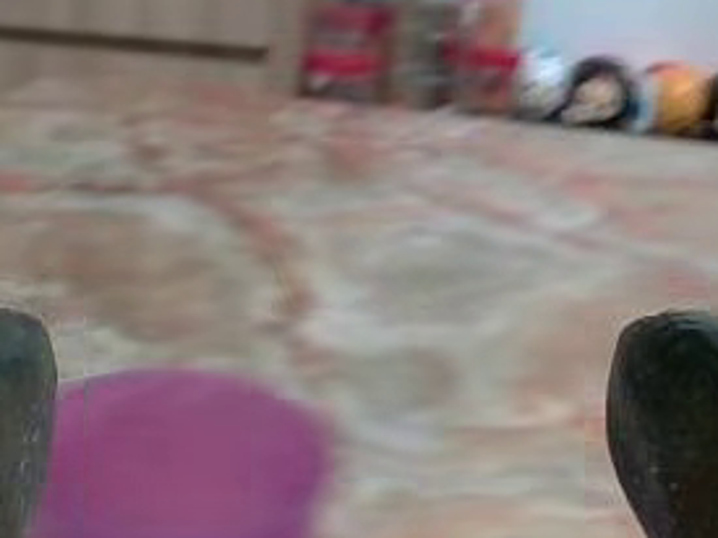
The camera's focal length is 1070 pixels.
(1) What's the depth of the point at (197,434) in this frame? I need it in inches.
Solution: 10.6 in.
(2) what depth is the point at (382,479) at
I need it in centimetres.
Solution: 39.9 cm.
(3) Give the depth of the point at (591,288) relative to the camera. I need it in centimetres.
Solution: 61.3 cm.
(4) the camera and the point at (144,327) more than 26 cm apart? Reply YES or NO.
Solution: YES.
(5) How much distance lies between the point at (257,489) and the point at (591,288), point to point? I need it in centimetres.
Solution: 39.2 cm.
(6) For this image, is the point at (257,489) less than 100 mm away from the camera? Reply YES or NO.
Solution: NO.
